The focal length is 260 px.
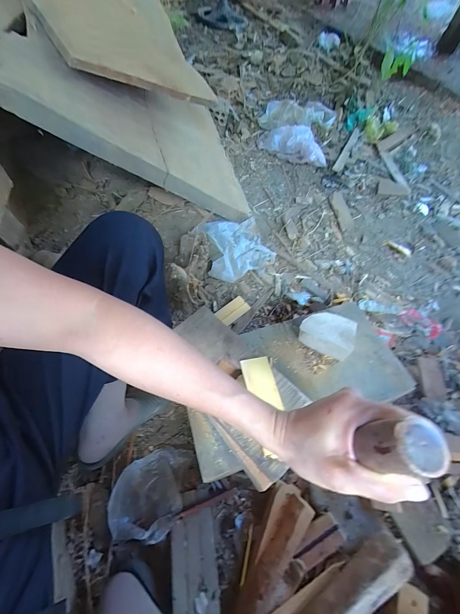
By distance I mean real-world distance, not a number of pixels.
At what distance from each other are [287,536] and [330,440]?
1.260 ft

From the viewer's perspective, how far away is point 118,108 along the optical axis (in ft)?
2.207

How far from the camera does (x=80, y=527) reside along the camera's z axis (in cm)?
46.5

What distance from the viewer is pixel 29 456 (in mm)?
336

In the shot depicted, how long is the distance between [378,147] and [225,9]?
1.638 m

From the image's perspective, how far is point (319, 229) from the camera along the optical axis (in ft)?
3.092

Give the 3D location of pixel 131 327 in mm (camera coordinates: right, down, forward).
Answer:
(-93, 19, 243)

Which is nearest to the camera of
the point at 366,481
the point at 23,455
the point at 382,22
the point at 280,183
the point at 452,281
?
the point at 366,481

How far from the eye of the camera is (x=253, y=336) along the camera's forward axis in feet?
1.883

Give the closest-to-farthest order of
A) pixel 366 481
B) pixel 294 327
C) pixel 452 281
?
1. pixel 366 481
2. pixel 294 327
3. pixel 452 281

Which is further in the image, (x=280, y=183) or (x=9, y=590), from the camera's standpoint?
(x=280, y=183)

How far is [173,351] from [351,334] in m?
0.416

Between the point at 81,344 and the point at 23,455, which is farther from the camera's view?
the point at 23,455

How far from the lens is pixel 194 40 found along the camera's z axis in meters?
1.558

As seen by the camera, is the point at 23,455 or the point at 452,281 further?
the point at 452,281

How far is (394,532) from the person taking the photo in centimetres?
48.8

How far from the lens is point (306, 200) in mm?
991

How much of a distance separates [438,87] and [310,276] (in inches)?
57.52

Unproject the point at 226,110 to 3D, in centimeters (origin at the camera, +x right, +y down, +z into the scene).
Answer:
(-1.6, -90.0, 118.6)

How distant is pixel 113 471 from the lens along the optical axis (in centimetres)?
51.9

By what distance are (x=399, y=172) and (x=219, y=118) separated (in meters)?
0.842

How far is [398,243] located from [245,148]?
2.479 ft

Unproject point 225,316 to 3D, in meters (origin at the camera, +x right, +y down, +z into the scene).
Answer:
(-0.011, 0.026, 0.713)
